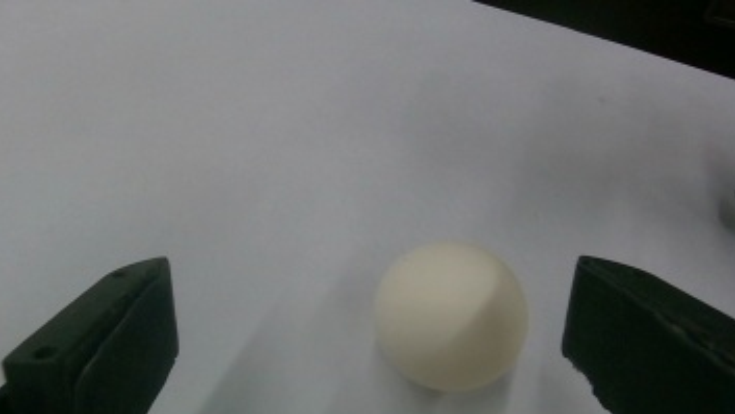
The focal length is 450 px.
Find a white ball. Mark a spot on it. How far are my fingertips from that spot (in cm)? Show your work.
Where the fingertips would meet: at (361, 279), depth ≈ 11.4 cm
White ball: at (450, 300), depth ≈ 11.0 cm
Forward = object depth − fingertip depth = 11.0 − 11.4 = -0.4 cm
Right of the fingertips ≈ 2.1 cm
Down from the fingertips ≈ 0.5 cm
Distance = √(forward² + right² + down²) = √((-0.4)² + 2.1² + 0.5²) = 2.2 cm
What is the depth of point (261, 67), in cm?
23.9
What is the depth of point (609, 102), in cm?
25.4
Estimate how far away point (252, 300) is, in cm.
14.7
